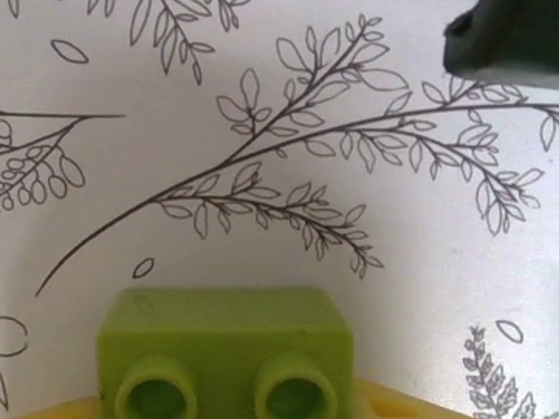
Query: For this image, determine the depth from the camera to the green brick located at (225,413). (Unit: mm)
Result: 75
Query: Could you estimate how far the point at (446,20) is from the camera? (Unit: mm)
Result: 92
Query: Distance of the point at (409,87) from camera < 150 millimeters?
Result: Yes
